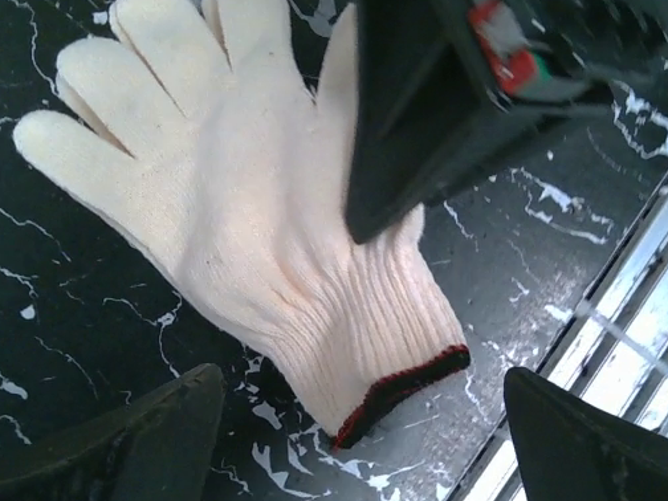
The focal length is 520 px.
Input: Are the gripper fingertips closer than 0.17 metres to the glove?
1: Yes
2: No
Output: 1
